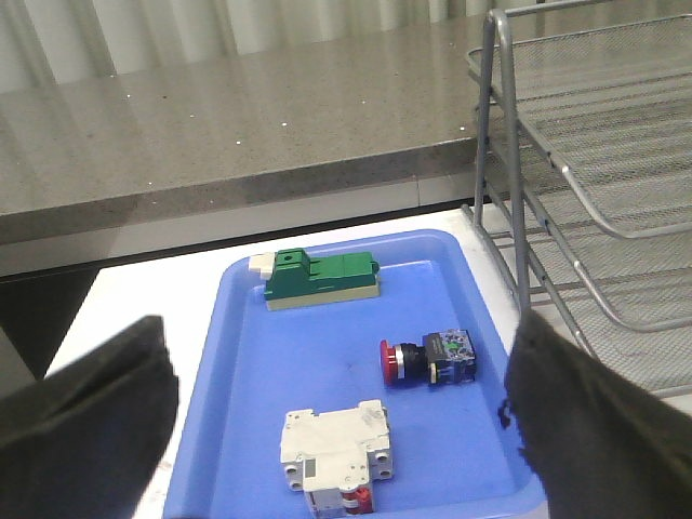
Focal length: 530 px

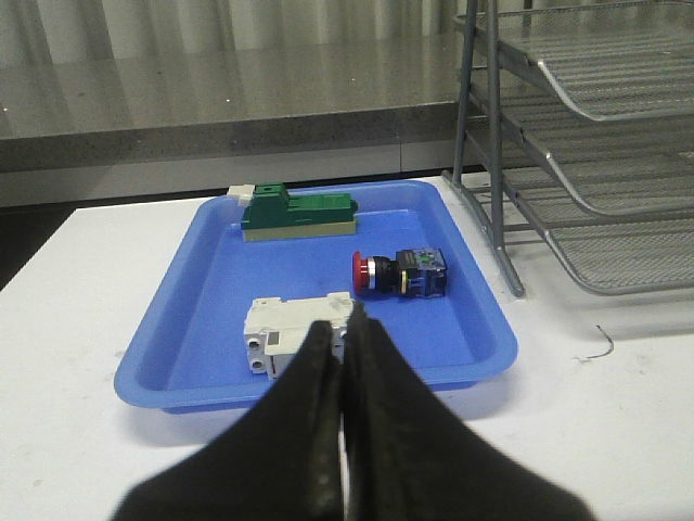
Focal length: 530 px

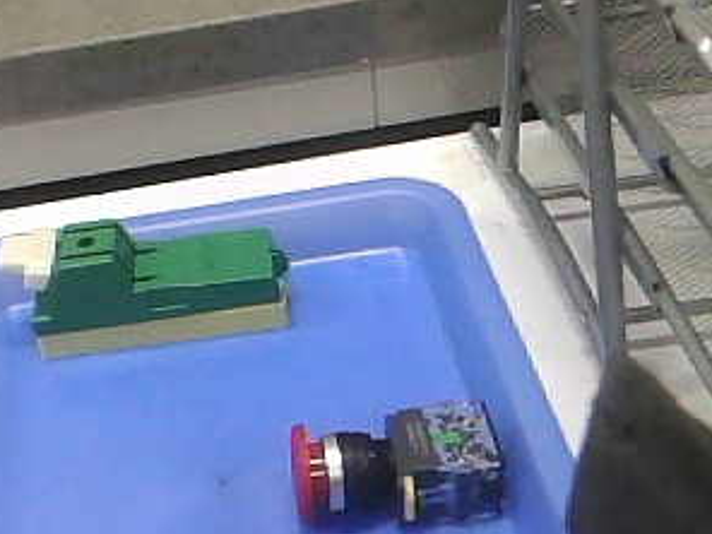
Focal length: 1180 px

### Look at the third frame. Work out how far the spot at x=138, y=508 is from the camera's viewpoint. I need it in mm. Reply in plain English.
473 millimeters or so.

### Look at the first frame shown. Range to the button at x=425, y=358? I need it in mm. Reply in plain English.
About 440 millimeters from the camera.

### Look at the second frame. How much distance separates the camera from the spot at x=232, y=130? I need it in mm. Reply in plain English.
Roughly 652 millimeters from the viewpoint.

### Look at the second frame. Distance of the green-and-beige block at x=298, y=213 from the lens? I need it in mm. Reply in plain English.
I'd say 547 millimeters.

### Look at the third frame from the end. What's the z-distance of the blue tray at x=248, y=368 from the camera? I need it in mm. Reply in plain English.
Around 494 millimeters.

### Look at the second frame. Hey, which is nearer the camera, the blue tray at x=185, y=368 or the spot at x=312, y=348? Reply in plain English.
Pretty sure it's the spot at x=312, y=348.

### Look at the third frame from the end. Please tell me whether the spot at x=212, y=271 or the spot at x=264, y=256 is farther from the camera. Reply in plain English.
the spot at x=212, y=271

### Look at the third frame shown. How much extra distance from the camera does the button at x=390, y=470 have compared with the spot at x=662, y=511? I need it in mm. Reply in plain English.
Estimated 352 millimeters.

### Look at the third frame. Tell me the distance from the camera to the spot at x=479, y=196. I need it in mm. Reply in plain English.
Around 632 millimeters.

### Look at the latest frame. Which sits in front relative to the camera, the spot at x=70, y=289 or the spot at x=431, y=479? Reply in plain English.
The spot at x=431, y=479 sits closer.

